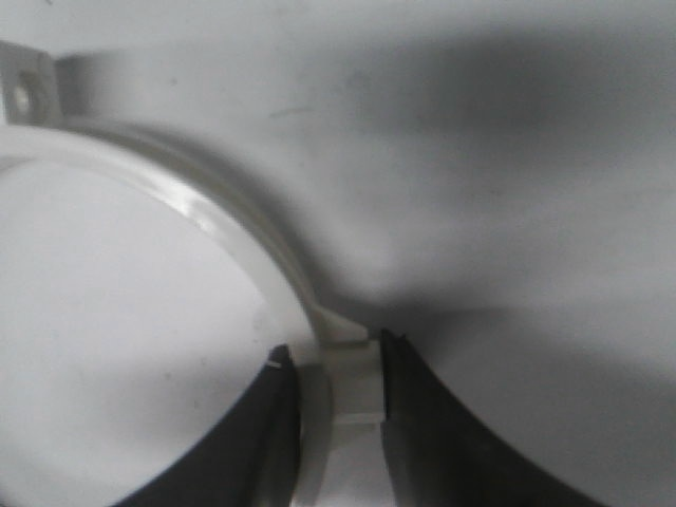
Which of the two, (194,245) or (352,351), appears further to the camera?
(194,245)

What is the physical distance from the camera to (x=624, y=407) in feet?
0.419

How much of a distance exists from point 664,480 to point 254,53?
0.474 ft

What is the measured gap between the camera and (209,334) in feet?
0.440

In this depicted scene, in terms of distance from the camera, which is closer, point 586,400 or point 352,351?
point 352,351

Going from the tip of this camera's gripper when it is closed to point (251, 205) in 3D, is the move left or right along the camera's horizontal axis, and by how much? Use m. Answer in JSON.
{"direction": "left", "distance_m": 0.022}

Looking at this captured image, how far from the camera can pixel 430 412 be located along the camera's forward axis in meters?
0.083

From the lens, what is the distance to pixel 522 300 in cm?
12.5

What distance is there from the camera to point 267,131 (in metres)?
0.123

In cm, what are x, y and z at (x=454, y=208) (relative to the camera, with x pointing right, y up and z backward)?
(2.8, 0.8, -12.3)

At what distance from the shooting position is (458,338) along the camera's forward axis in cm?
12.8

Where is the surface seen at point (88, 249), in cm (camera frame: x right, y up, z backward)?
(-6.3, -0.2, -13.3)

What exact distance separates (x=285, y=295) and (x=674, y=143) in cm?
9.2

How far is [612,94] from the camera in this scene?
11.5 cm

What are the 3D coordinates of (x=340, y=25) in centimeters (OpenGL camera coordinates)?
(0.1, 4.9, -11.8)

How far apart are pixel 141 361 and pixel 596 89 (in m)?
0.128

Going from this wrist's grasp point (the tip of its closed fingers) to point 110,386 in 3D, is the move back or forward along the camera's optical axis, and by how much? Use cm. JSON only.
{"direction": "forward", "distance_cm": 2.3}

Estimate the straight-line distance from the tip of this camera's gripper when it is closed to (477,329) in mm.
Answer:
35

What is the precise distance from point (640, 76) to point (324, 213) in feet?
0.249

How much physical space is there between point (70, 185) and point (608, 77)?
0.421ft

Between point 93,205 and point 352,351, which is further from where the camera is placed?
point 93,205

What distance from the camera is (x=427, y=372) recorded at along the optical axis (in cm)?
9.7

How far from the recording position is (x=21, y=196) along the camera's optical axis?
0.433 ft

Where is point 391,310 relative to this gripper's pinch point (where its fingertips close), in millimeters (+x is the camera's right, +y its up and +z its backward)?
(11, 15, -12)

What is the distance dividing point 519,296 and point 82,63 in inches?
4.62
